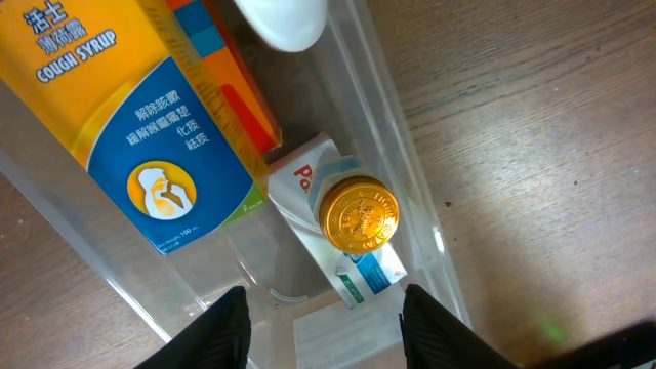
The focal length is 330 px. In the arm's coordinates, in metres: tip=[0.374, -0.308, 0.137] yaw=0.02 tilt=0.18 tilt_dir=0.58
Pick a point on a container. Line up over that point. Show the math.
Container: pixel (326, 86)
Going straight down, the gripper lands at: (297, 173)
Gap right in the image ≈ 0.021 m
Gap up in the image ≈ 0.050 m
Image right, in the arm's axes = (cos(yaw), sin(yaw)) = (cos(0.02), sin(0.02)) = (1.000, 0.020)
Image up, in the arm's axes = (-sin(yaw), cos(yaw)) = (-0.020, 1.000)
Move = gap right * image right + gap up * image up = 0.021 * (1.000, 0.020) + 0.050 * (-0.020, 1.000) = (0.020, 0.050) m
Target = tip + move = (0.374, -0.308) + (0.020, 0.050) = (0.394, -0.258) m
Length of the move = sqrt(0.020^2 + 0.050^2) = 0.054 m
Lined up before the move (within 0.02 m)? 0.054 >= 0.02, so no
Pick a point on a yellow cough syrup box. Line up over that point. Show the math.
Yellow cough syrup box: pixel (104, 70)
Going straight down, the gripper lands at: (297, 173)
Gap right in the image ≈ -0.070 m
Gap up in the image ≈ 0.061 m
Image right, in the arm's axes = (cos(yaw), sin(yaw)) = (cos(0.02), sin(0.02)) = (1.000, 0.020)
Image up, in the arm's axes = (-sin(yaw), cos(yaw)) = (-0.020, 1.000)
Move = gap right * image right + gap up * image up = -0.070 * (1.000, 0.020) + 0.061 * (-0.020, 1.000) = (-0.071, 0.060) m
Target = tip + move = (0.374, -0.308) + (-0.071, 0.060) = (0.303, -0.248) m
Length of the move = sqrt((-0.071)^2 + 0.060^2) = 0.093 m
Lined up before the move (within 0.02 m)? 0.093 >= 0.02, so no
